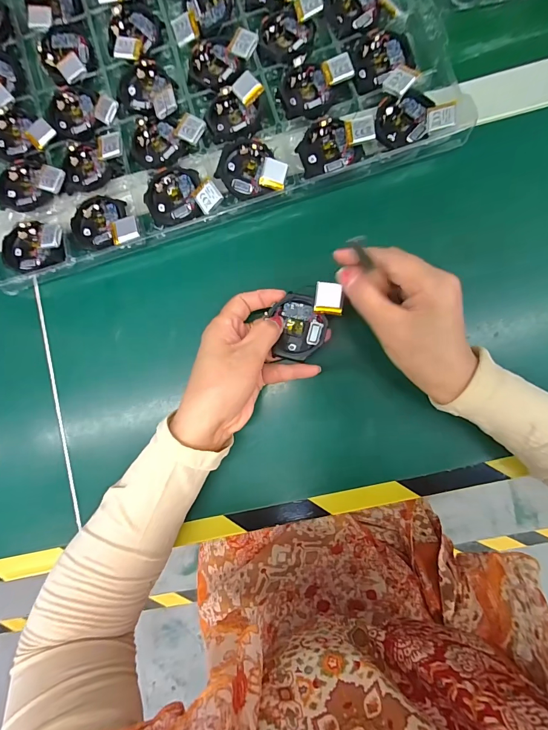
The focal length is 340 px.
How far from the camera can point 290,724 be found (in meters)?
0.19

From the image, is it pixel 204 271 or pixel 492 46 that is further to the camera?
pixel 492 46

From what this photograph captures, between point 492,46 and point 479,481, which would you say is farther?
point 492,46

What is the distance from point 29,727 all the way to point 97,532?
10.2 cm

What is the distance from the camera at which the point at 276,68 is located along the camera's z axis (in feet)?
1.01

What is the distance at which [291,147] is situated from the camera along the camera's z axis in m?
0.31

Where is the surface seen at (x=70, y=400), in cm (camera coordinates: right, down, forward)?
(-18.8, 3.3, 31.8)

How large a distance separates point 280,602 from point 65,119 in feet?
1.77

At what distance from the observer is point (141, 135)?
12.37 inches

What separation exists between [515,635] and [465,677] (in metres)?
0.06

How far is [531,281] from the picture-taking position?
0.947 ft

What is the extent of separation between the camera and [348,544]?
15.82 inches

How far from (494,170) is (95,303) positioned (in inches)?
14.76

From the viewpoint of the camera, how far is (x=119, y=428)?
0.31 m

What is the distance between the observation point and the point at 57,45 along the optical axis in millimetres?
330

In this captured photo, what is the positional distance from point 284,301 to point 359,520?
326mm

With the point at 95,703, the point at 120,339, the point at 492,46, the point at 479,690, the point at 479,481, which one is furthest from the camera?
the point at 492,46

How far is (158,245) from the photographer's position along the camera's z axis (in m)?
0.31

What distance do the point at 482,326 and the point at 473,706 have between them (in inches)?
9.85

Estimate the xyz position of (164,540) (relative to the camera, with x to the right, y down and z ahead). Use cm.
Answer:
(-8.4, 13.5, 26.5)

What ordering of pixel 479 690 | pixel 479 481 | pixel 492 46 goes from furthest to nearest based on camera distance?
pixel 492 46, pixel 479 481, pixel 479 690

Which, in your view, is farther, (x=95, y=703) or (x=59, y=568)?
(x=59, y=568)

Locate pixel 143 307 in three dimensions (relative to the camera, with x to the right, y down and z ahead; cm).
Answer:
(-12.1, -5.3, 31.7)
